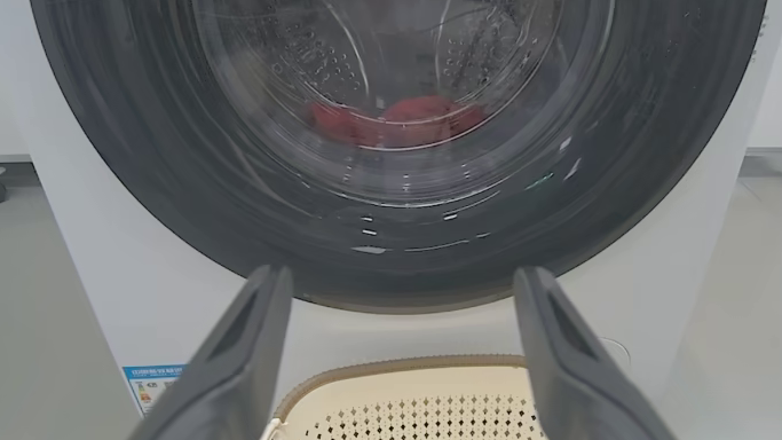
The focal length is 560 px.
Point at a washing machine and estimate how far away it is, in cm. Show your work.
Location: (370, 9)
Edges: (14, 99), (757, 99)
Apparent size = 757 - 14 = 743 px
Real size: about 53.7 cm
Distance = focal length * real size / apparent size = 560 * 53.7 / 743 = 40.5 cm
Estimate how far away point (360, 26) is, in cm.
44.5
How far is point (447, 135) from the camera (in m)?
0.485
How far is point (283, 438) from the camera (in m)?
0.460
